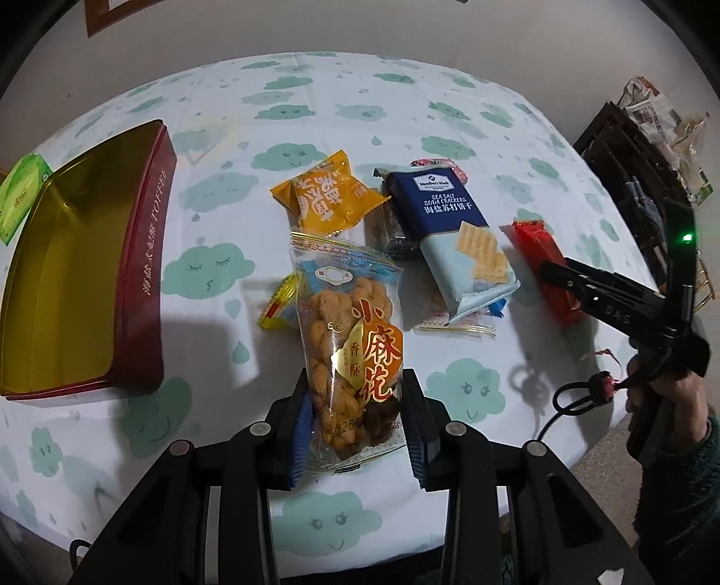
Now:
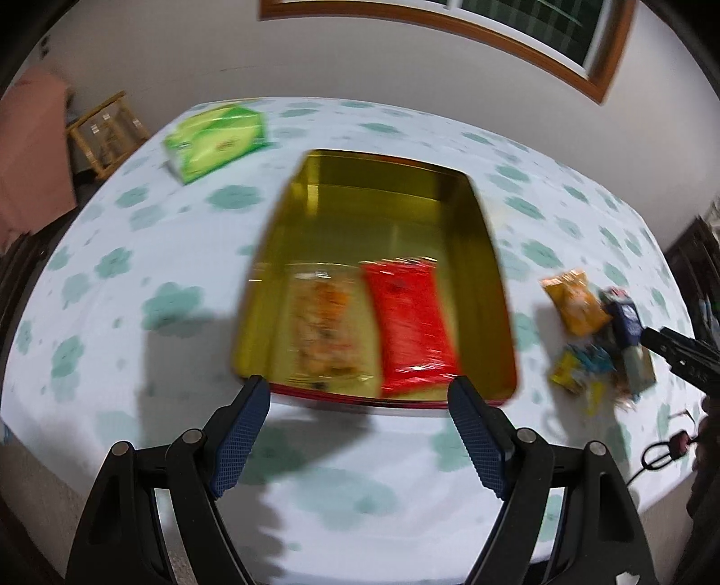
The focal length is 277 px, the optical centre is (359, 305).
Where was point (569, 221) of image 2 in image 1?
[364, 105]
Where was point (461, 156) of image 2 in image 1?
[221, 92]
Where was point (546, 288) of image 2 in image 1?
[276, 195]
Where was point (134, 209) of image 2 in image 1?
out of view
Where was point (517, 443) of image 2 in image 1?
on the gripper
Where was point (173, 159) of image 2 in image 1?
out of view
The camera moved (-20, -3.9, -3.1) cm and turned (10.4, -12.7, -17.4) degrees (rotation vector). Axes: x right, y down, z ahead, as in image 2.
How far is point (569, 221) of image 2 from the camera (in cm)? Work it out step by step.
Match in image 1: (364, 105)
Lens distortion: too large to triangulate
Estimated depth ~ 33.5 cm
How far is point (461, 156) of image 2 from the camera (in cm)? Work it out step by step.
Match in image 1: (221, 92)
Lens distortion: too large to triangulate
Estimated depth ~ 37.3 cm
